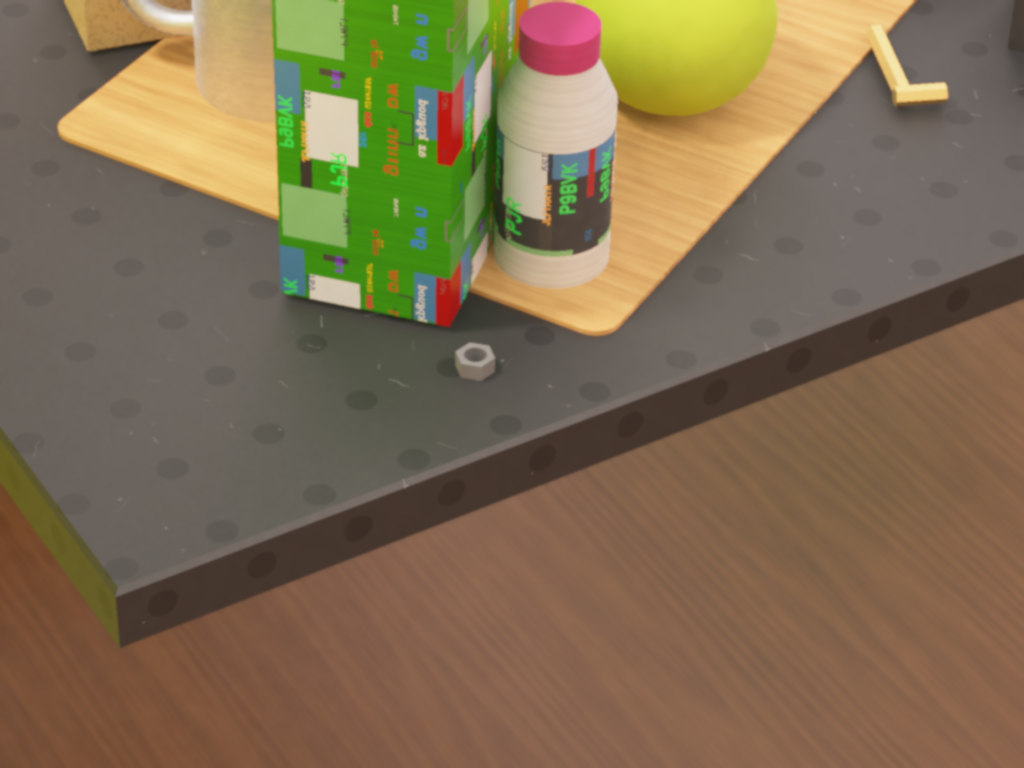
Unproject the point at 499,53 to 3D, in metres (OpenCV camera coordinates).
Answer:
(-0.005, -0.122, 1.099)

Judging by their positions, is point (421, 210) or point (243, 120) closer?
point (421, 210)

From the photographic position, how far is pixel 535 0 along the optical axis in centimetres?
129.1

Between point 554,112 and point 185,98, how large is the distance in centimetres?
20.7

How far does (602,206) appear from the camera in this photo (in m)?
1.118

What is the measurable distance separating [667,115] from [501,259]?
11.8cm

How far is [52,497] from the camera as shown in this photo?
40.72 inches

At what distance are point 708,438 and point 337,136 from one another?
123.9cm

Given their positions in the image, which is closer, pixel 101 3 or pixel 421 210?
pixel 421 210

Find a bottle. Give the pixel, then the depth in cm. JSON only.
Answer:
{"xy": [555, 151], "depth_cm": 109.1}

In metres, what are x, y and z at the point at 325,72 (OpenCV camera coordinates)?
(-0.066, -0.110, 1.055)

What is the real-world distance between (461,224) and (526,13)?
0.081 meters

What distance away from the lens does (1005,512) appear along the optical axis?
2.225 m

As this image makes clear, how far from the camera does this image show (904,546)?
2193 millimetres

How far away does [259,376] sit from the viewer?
1.089 m

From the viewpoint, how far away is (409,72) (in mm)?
1044

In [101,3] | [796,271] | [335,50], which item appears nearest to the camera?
[335,50]

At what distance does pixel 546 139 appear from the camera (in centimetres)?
108.8
